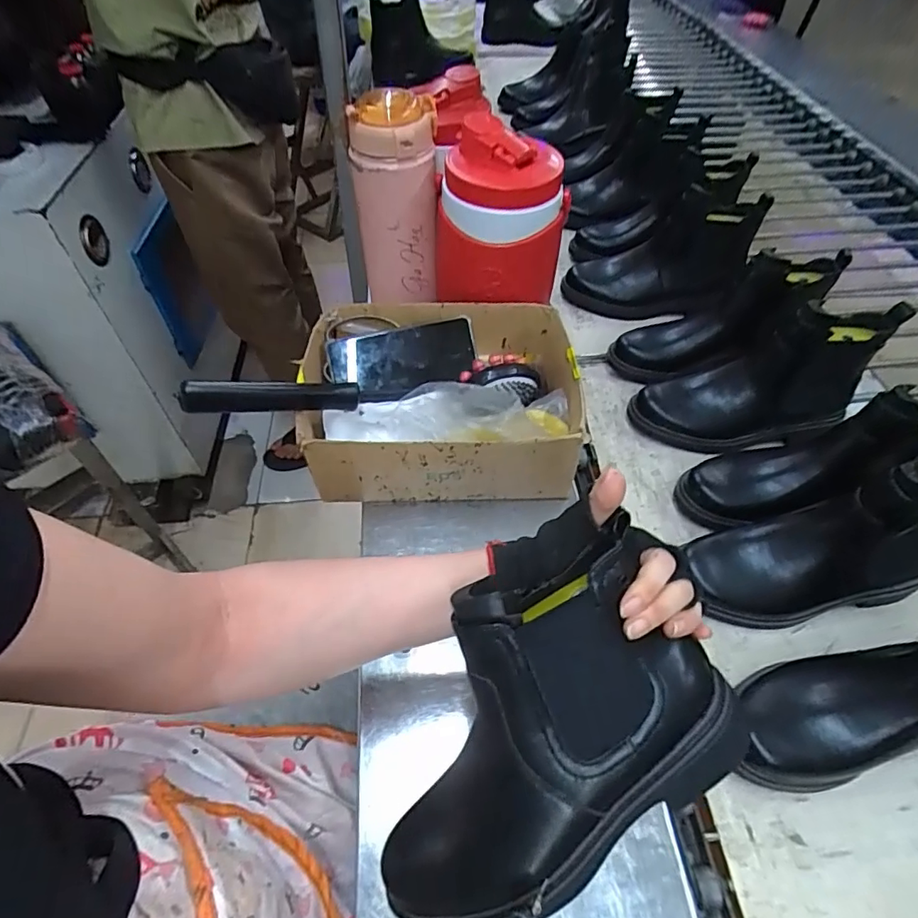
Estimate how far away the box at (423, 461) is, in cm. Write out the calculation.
Endpoints: (294, 419), (585, 417)
True size ≈ 31.3 cm
Size in pixels = √((585 − 294)² + (419 − 417)²) = 291 px
Focal length ≈ 530 px
Depth = focal length × true size / size in pixels = 530 × 31.3 / 291 = 57.0 cm
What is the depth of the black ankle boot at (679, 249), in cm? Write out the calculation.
Endpoints: (586, 311), (773, 197)
True size ≈ 31.3 cm
Size in pixels = √((773 − 586)² + (311 − 197)²) = 219 px
Depth = focal length × true size / size in pixels = 530 × 31.3 / 219 = 75.7 cm
